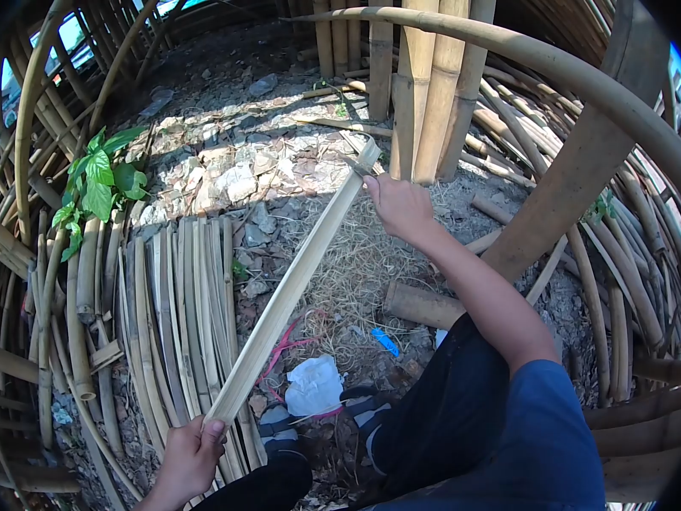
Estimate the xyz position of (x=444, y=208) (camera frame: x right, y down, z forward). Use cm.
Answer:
(35.3, -15.9, 83.5)

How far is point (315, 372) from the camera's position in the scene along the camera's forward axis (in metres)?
0.616

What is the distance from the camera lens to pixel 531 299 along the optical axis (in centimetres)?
60.4

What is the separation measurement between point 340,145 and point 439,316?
0.794 metres

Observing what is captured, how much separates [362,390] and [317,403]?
0.118 metres

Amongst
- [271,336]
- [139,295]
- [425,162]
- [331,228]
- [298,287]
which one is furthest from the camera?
[425,162]

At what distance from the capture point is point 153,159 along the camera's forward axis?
40.63 inches

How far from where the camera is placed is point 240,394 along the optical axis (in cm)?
26.6

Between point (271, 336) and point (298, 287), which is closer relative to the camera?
point (271, 336)

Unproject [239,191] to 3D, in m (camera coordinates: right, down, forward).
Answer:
(-0.366, -0.233, 0.884)

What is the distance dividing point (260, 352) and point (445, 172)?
0.878 meters

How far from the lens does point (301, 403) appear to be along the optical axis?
0.570 m

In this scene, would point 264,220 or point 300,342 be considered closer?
point 300,342

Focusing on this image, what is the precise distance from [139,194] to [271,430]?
0.958 metres

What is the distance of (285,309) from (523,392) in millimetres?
298

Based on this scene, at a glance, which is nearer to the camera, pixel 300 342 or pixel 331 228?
pixel 331 228

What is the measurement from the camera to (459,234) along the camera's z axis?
0.787 m

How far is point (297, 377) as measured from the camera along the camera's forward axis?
1.939ft

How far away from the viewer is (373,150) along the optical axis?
0.448m

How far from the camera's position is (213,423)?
0.227 meters

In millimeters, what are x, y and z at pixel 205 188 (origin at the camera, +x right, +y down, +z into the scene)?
(-527, -265, 909)

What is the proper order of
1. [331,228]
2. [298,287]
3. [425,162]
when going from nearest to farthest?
1. [298,287]
2. [331,228]
3. [425,162]

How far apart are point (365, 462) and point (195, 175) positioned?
119.5 centimetres
